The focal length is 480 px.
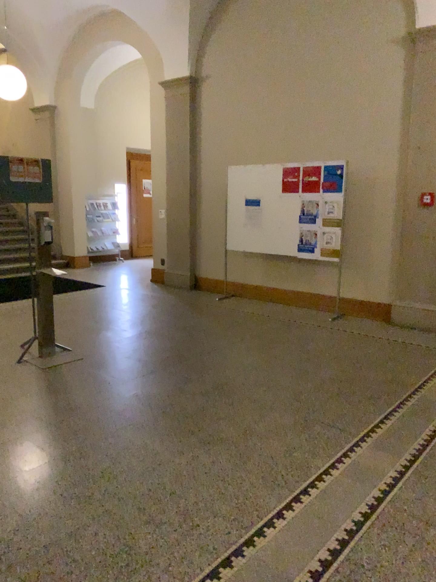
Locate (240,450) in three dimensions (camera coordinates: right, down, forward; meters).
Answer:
(0.14, 0.97, 2.82)

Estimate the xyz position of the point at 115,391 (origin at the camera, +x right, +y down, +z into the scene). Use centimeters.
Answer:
(-77, 81, 366)

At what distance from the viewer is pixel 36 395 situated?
3551 millimetres

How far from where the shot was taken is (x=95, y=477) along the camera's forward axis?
2527mm

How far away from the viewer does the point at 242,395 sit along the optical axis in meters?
3.61

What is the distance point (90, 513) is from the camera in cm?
224

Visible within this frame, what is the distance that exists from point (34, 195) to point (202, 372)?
7.33 ft

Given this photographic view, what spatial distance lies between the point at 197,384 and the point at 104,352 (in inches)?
44.6

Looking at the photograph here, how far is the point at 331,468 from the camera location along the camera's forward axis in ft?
8.67

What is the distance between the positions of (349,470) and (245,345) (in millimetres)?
2239

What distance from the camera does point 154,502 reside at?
91.8 inches

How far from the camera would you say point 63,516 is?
7.29 feet

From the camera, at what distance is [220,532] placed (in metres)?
2.13

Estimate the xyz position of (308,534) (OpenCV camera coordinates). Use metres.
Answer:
(0.40, 1.10, 2.12)

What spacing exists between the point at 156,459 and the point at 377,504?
3.87ft

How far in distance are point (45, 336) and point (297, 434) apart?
2.41 metres

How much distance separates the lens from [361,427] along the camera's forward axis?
3.09 meters
